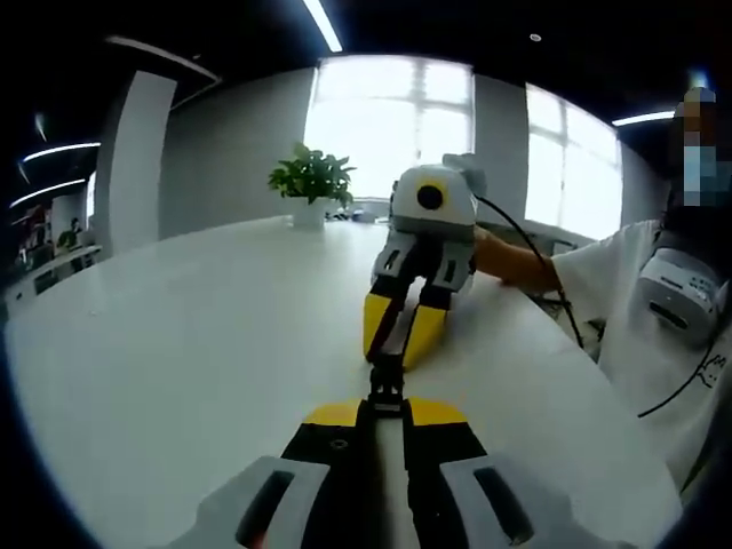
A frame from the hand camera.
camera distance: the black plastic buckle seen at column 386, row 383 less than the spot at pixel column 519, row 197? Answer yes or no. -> yes
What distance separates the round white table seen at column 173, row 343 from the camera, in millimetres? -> The round white table seen at column 173, row 343 sits about 149 millimetres away.
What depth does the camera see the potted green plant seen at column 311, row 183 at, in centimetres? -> Approximately 86.8 centimetres.
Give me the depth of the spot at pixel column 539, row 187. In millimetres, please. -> Approximately 2051 millimetres.
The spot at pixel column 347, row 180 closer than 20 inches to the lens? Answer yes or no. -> no
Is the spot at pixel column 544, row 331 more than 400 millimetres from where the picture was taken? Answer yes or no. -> no
